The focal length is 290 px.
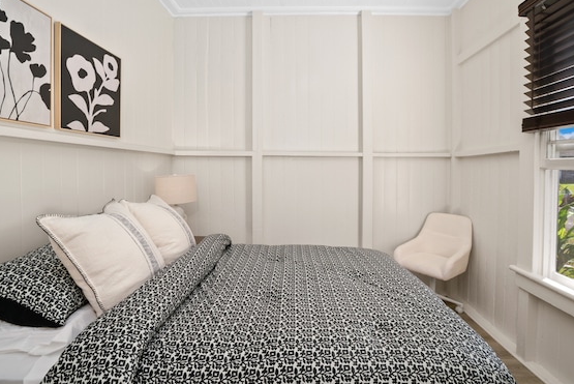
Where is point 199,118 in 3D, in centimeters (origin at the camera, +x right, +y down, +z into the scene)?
(-89, -76, 298)

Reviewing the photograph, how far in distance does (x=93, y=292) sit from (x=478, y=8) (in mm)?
3329

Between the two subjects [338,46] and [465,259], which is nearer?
[465,259]

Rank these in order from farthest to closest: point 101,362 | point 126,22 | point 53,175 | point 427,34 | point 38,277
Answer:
1. point 427,34
2. point 126,22
3. point 53,175
4. point 38,277
5. point 101,362

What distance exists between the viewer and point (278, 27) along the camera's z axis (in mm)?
2844

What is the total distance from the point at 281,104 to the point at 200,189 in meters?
1.22

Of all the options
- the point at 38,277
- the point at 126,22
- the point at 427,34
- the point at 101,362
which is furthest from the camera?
the point at 427,34

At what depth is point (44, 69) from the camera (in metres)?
1.56

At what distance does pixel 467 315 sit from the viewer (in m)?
2.50

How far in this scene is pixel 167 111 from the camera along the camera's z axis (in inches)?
113

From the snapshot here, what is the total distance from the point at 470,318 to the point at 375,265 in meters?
1.44

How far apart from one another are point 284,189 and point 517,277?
201 centimetres

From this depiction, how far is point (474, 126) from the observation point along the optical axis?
242cm

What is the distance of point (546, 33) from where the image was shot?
62.8 inches

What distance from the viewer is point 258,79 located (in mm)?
2841

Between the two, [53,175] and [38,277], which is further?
[53,175]

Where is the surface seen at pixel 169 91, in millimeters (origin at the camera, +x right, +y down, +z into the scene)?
(-1165, -1003, 2899)

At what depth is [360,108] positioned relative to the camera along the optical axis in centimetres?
284

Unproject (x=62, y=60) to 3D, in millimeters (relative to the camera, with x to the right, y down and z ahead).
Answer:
(-1251, -739, 1660)

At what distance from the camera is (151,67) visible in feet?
8.47

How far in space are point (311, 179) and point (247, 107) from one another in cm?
99

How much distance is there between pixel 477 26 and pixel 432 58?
18.0 inches
